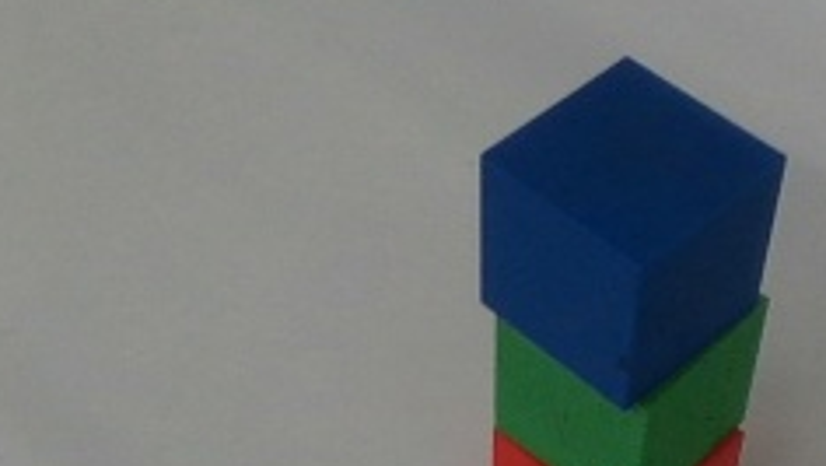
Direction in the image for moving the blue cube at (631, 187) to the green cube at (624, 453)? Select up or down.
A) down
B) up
A

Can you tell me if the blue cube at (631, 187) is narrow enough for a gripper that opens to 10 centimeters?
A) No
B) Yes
B

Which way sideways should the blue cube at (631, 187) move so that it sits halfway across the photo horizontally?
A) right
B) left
B

